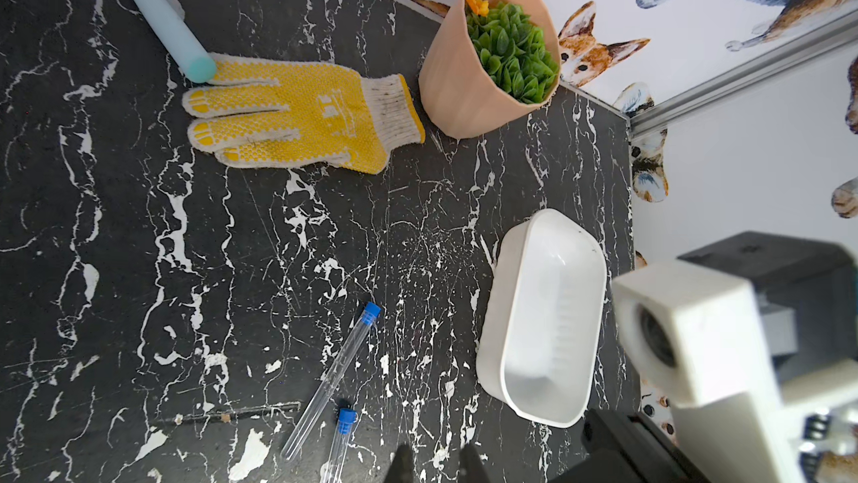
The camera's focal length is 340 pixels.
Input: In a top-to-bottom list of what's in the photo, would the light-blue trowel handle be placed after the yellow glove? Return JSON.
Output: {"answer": "no"}
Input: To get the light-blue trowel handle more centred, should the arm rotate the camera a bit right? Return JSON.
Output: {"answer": "no"}
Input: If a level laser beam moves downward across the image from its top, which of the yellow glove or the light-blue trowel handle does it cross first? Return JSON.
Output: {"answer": "the light-blue trowel handle"}
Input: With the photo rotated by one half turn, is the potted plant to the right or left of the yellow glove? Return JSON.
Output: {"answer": "left"}
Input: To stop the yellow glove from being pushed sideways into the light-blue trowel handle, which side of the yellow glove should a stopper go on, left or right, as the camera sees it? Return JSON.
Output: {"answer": "left"}
